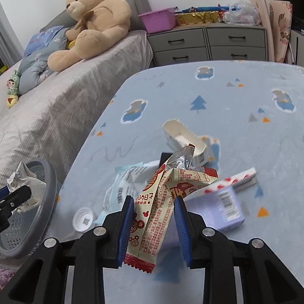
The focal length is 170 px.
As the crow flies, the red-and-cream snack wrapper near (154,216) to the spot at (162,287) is 11.1 centimeters.
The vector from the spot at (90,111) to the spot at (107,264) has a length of 74.0 centimeters.
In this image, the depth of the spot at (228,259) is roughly 5.2 centimeters.
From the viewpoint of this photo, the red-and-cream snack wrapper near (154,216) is 11.3 centimeters away.
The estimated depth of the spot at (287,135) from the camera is 21.1 centimeters.
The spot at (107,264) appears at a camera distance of 6.0 centimeters.
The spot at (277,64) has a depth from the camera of 35.9 centimeters.
